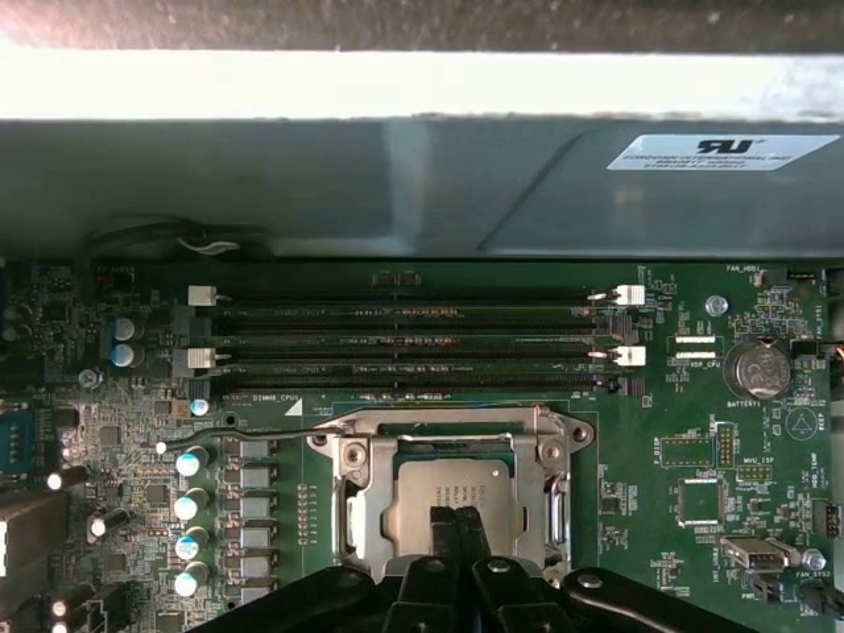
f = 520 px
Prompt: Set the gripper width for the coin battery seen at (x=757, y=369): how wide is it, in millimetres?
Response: Around 23 mm across.

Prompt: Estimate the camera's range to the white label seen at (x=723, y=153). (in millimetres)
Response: Estimated at 84 mm.

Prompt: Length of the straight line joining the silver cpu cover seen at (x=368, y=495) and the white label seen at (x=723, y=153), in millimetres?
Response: I get 146 mm.

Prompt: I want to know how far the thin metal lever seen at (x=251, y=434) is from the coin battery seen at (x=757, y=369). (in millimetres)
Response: I'd say 183 mm.

